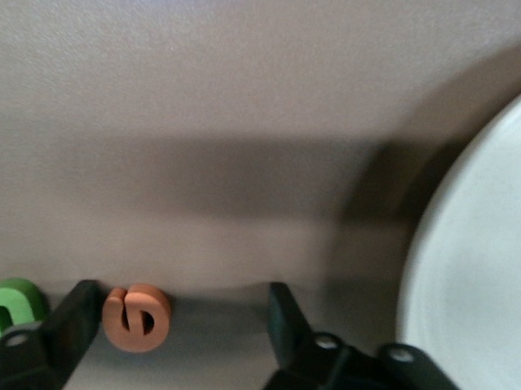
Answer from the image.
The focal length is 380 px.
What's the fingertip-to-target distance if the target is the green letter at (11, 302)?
I estimate 2.7 inches.
